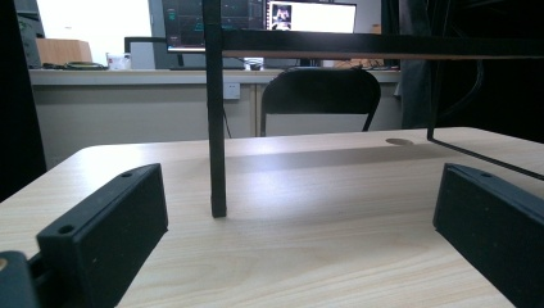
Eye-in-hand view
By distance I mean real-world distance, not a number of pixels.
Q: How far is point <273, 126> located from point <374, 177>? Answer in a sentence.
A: Measured point to point, point <273, 126> and point <374, 177> are 1168 millimeters apart.
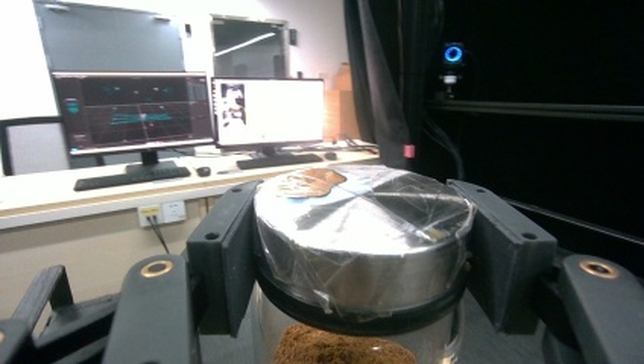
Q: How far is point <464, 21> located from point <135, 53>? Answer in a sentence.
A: Measured point to point, point <464, 21> and point <135, 53> are 2854 millimeters apart.
